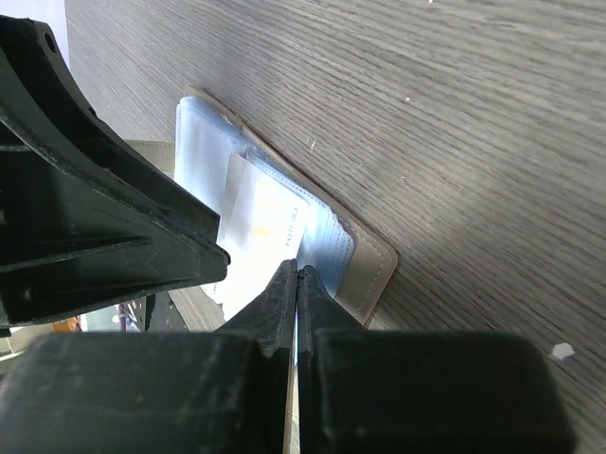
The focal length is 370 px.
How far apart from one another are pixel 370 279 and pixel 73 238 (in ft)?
0.355

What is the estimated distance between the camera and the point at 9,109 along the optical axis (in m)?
0.105

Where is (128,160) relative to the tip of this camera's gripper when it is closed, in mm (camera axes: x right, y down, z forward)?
(-76, -48, 16)

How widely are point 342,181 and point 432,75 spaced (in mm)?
47

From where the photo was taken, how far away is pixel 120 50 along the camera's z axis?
308mm

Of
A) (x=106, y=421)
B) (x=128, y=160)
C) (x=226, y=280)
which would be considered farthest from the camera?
(x=226, y=280)

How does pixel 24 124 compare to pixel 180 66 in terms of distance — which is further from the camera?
pixel 180 66

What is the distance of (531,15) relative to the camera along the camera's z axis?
81 mm

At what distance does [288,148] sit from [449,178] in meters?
0.074

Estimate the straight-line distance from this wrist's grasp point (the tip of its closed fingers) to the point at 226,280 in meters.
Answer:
0.065

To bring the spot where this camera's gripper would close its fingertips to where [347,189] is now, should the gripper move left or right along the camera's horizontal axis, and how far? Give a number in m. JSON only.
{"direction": "right", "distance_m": 0.018}

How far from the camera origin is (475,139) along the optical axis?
95 mm

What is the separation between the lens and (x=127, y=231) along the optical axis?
140 millimetres

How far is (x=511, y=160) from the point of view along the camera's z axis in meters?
0.089

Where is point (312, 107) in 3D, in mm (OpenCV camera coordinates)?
(3, -45, 140)

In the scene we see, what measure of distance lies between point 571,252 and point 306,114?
98 millimetres

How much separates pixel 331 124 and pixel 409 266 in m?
0.057

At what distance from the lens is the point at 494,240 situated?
0.096 meters

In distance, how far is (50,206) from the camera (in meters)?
0.127

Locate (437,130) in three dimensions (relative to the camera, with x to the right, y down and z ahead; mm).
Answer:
(37, -27, 103)

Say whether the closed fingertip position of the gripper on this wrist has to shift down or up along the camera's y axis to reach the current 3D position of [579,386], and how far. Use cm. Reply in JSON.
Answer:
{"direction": "down", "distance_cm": 1.9}

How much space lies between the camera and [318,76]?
13.5cm

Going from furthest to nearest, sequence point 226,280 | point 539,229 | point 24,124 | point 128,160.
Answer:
point 226,280 → point 128,160 → point 24,124 → point 539,229

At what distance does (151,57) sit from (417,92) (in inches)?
8.69

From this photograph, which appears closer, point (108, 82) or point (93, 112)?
point (93, 112)

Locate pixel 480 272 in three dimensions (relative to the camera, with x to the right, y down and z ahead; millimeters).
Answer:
(48, 13, 100)

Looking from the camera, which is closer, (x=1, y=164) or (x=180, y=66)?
(x=1, y=164)
